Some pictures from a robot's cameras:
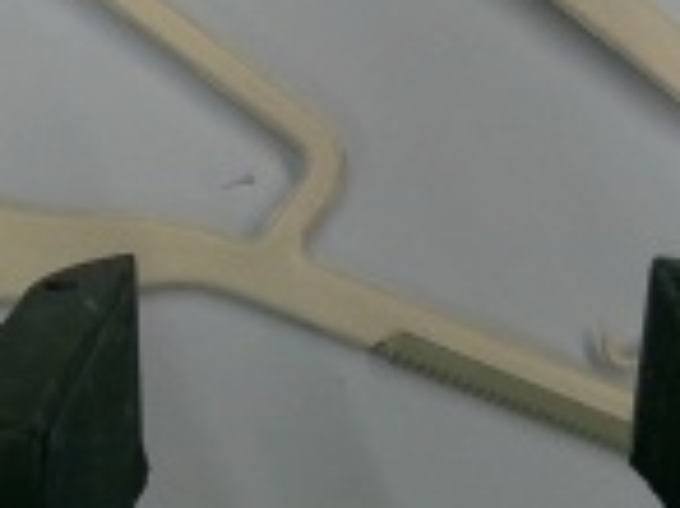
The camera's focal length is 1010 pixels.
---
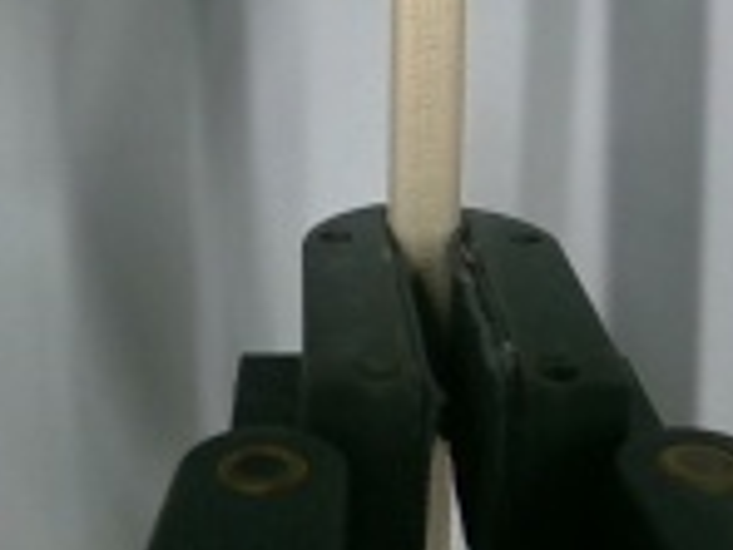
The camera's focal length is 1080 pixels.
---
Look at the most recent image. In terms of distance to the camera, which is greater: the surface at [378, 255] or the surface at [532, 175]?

The surface at [532, 175].

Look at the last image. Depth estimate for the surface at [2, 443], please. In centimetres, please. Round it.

Approximately 16 centimetres.

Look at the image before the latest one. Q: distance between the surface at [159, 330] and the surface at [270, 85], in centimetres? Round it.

Approximately 5 centimetres.

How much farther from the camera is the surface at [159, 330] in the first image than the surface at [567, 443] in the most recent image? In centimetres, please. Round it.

11 centimetres.

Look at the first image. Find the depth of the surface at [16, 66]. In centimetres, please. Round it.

Approximately 18 centimetres.

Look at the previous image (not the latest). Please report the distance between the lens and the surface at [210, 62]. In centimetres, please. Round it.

Approximately 19 centimetres.

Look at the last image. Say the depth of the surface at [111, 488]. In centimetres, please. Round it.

Approximately 16 centimetres.

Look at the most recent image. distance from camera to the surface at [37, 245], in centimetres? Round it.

Approximately 15 centimetres.

